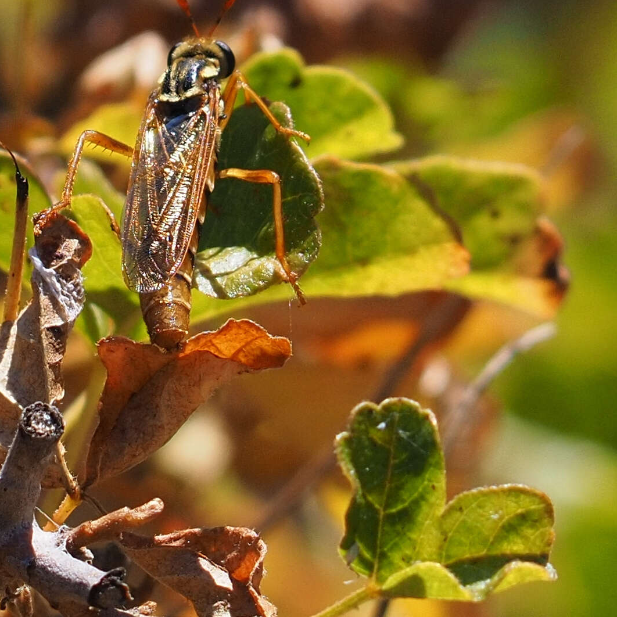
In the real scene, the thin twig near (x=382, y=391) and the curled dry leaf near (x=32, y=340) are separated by 3.6 centimeters, point to point.
